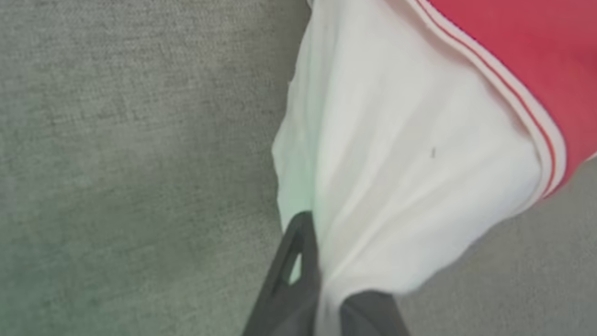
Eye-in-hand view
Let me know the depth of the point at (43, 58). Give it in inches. 5.7 in
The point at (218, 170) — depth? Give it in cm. 15.9 cm
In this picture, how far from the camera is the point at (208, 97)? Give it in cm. 16.2 cm
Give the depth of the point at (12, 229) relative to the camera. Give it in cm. 13.3 cm
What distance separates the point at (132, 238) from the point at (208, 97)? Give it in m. 0.054 m
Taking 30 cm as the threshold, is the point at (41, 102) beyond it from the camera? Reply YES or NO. NO
